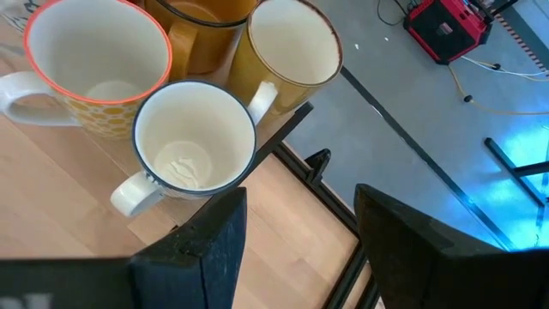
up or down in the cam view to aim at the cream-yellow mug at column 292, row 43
Up
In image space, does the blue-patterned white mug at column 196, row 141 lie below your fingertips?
No
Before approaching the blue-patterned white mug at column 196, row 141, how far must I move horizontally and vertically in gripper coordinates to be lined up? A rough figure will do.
82 millimeters left, 21 millimeters down
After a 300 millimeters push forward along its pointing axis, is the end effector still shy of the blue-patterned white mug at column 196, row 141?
No
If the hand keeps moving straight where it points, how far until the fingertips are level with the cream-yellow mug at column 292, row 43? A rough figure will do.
169 millimeters
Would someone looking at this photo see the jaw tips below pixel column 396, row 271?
No
